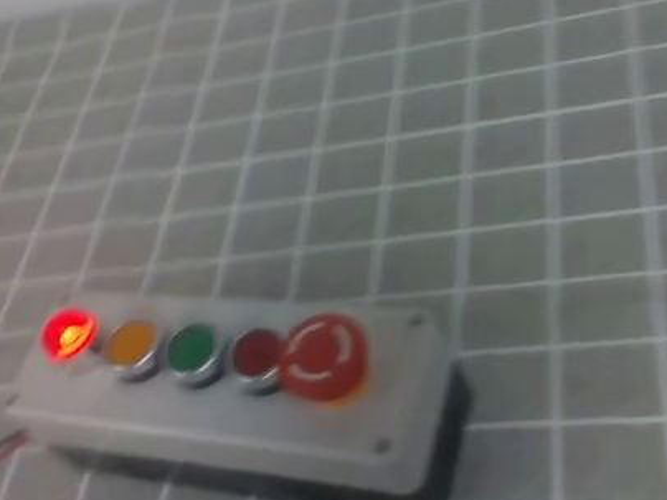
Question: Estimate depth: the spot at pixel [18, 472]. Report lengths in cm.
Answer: 54.1 centimeters.

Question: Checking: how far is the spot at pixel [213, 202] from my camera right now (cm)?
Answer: 61.5 centimeters.

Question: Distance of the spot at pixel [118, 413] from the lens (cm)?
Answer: 45.3 centimeters.

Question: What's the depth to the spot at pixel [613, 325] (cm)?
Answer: 45.8 centimeters.

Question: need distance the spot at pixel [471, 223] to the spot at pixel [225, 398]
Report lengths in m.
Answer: 0.172 meters.

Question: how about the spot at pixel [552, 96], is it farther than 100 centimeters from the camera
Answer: No.

